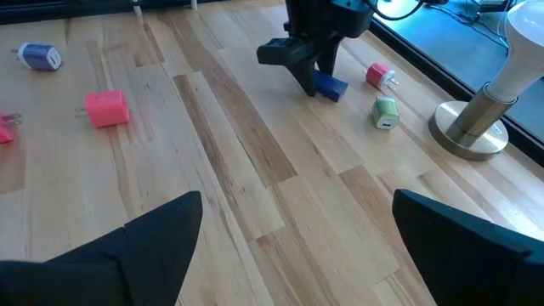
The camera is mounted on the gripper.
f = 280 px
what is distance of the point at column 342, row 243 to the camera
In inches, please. 11.1 in
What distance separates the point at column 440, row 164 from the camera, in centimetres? 36.5 cm
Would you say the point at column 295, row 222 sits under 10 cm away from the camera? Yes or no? No
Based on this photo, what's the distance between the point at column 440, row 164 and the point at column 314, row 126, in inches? 6.9 in
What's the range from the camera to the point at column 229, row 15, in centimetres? 55.2 cm
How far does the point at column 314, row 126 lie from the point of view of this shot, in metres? 0.384 m
